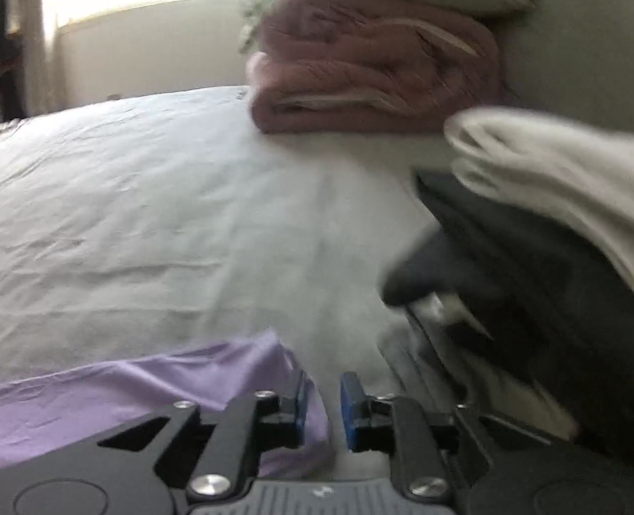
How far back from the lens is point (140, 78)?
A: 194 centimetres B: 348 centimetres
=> A
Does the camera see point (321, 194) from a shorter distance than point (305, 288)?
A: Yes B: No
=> B
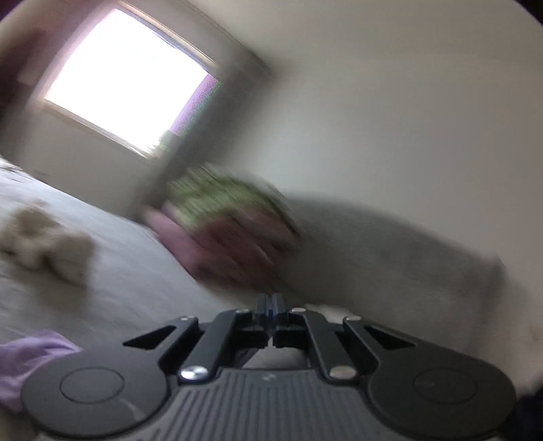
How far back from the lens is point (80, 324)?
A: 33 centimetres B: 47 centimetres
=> A
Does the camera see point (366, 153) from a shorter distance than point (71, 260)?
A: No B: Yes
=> A
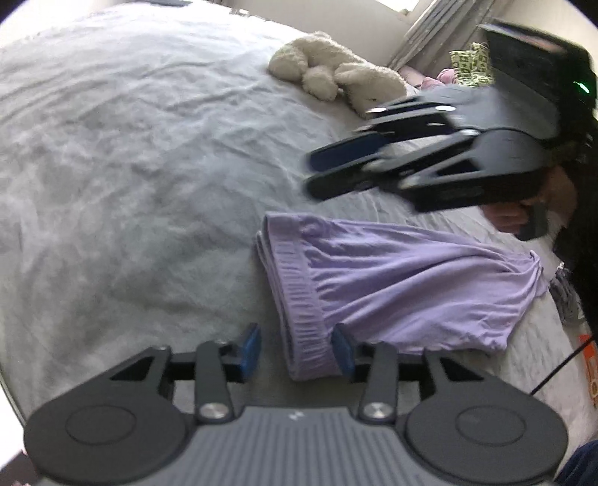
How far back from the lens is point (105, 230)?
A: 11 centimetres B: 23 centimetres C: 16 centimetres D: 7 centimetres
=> C
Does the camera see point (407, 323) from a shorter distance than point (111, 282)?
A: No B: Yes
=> A
